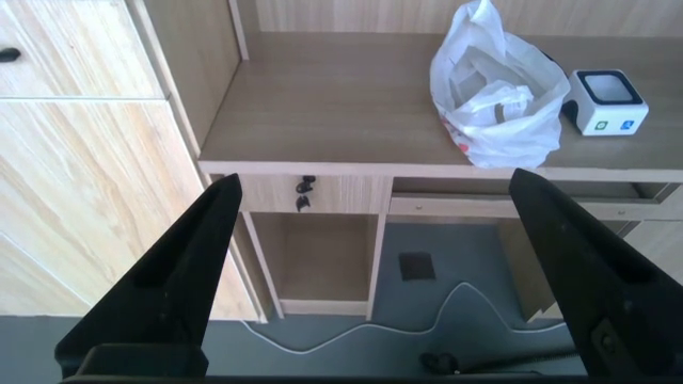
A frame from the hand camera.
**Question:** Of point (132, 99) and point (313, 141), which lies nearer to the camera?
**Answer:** point (132, 99)

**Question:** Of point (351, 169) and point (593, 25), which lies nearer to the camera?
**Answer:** point (351, 169)

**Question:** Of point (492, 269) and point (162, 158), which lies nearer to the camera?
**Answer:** point (162, 158)

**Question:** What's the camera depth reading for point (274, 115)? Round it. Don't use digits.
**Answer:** twenty-four inches

